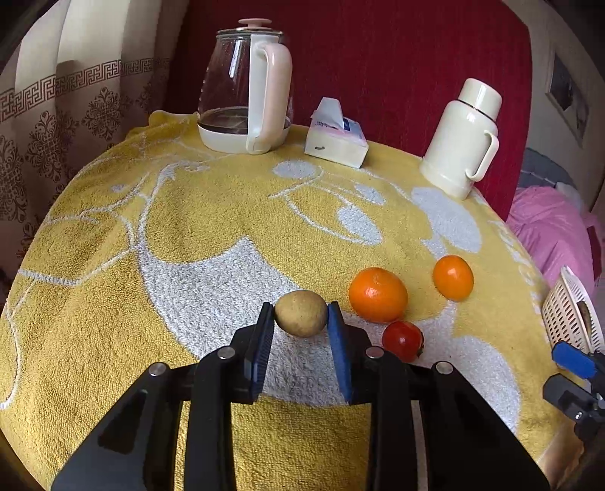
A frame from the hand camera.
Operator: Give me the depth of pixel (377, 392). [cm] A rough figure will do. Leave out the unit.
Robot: 6
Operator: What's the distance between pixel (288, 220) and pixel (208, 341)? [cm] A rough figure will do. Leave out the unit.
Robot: 13
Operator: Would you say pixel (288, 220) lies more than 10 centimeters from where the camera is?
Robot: Yep
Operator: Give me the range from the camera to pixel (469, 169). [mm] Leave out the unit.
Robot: 329
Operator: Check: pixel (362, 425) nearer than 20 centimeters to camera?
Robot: Yep
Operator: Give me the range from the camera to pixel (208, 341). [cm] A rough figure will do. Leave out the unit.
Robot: 12
